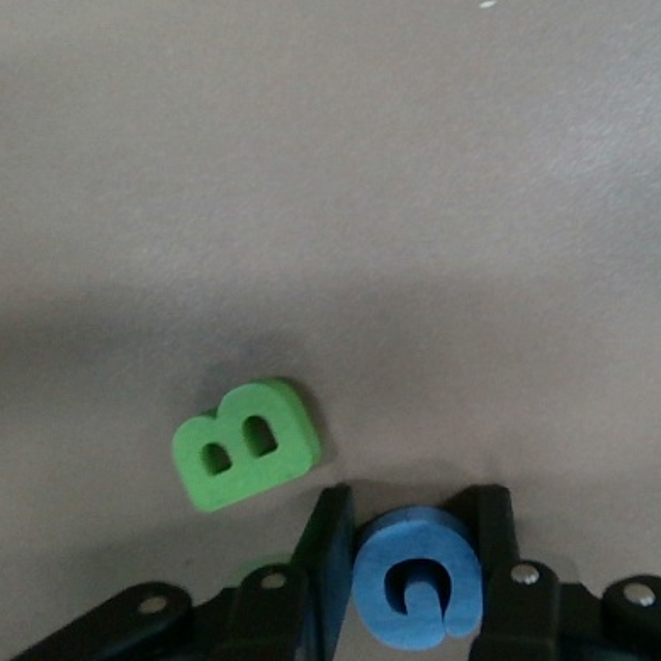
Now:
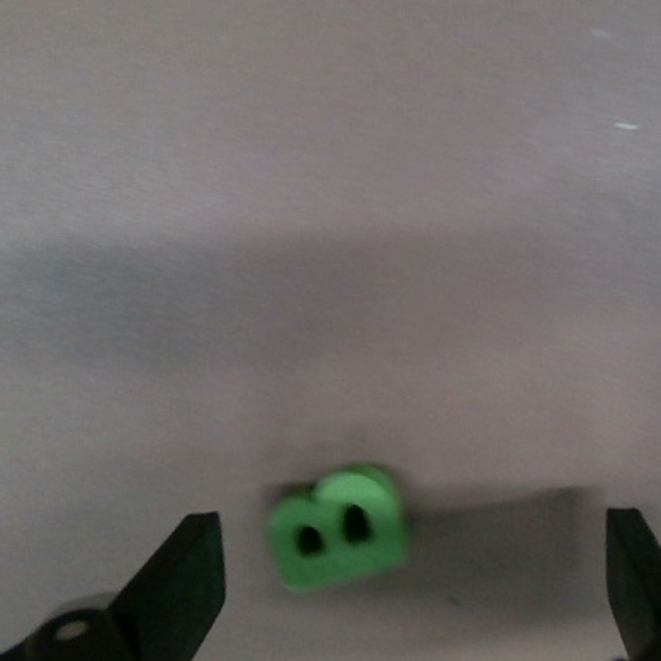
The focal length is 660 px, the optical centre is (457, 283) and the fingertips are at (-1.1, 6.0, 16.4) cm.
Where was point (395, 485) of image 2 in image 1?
[299, 395]
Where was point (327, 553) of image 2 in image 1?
[233, 468]
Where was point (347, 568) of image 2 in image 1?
[255, 480]
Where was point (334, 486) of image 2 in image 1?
[237, 397]
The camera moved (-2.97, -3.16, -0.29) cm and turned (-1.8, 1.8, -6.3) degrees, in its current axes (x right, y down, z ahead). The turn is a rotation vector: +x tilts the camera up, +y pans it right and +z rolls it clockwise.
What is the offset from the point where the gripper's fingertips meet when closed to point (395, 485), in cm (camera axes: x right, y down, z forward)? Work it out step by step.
Match in image 1: (299, 395)
Lens distortion: small
Corrected for the turn = (299, 395) rotated by (1.8, -1.8, 6.3) degrees = (267, 355)
Parallax in y = 355 - 485 = -130 px
Pixels from centre = 355 - 283 = 72 px
Depth = (focal length · move down - pixels from centre · move ahead) / parallax = (660 · (-3.16) - 72 · (-0.29)) / (-130) = (-2085.6 - (-20.88)) / (-130) = -2064.72 / (-130) = 15.9 cm
Right of the camera = (x - centre x) · depth / focal length = (395 - 457) · 15.9 / 660 = -1.5 cm
Down from the camera = (y - centre y) · depth / focal length = (485 - 283) · 15.9 / 660 = 4.9 cm
Offset = (right, down, depth) - fingertips = (-1.5, 4.9, 15.9) - (-1.1, 6.0, 16.4) = (-0.4, -1.1, -0.5) cm
Between the fingers? maybe
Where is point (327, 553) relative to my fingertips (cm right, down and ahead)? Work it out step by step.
Match in image 1: (233, 468)
Lens distortion: small
Corrected for the turn = (233, 468) rotated by (1.8, -1.8, 6.3) degrees = (194, 421)
Parallax in x = 194 - 327 = -133 px
Pixels from centre = 194 - 457 = -263 px
Depth = (focal length · move right - pixels from centre · move ahead) / parallax = (660 · (-2.97) - (-263) · (-0.29)) / (-133) = (-1960.2 - 76.27) / (-133) = -2036.47 / (-133) = 15.3 cm
Right of the camera = (x - centre x) · depth / focal length = (327 - 457) · 15.3 / 660 = -3.0 cm
Down from the camera = (y - centre y) · depth / focal length = (553 - 283) · 15.3 / 660 = 6.3 cm
Offset = (right, down, depth) - fingertips = (-3.0, 6.3, 15.3) - (-1.1, 6.0, 16.4) = (-1.9, 0.3, -1.1) cm
Between the fingers? yes
